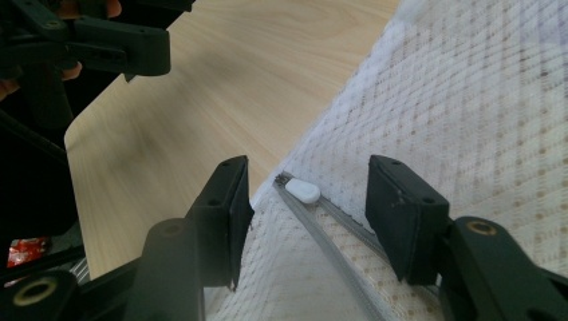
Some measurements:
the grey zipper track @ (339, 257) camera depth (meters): 0.127
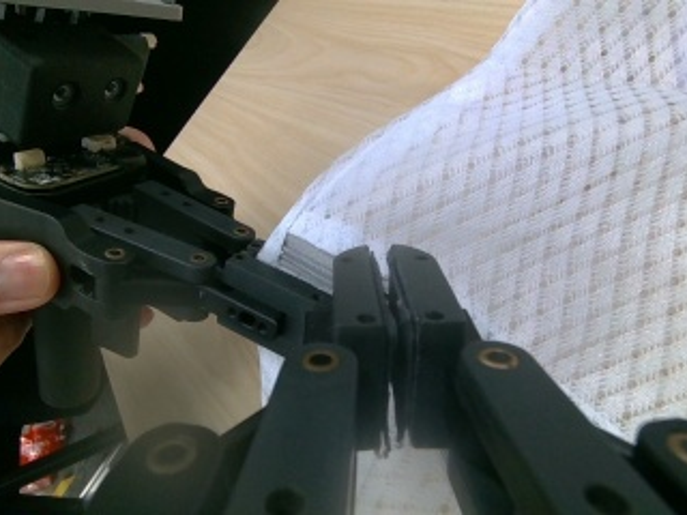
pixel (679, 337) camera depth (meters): 0.120
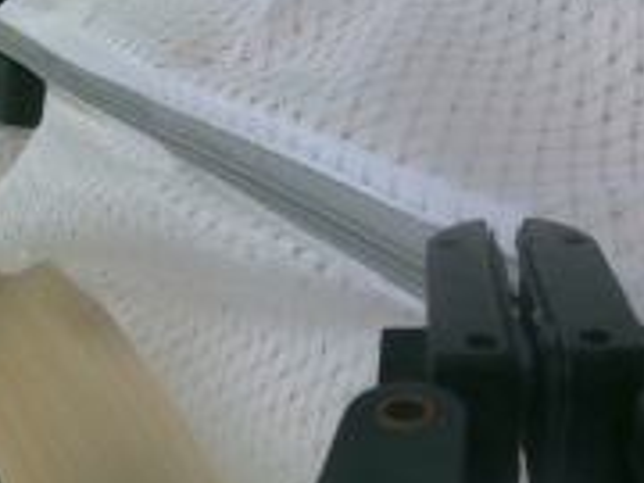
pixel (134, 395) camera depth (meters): 0.264
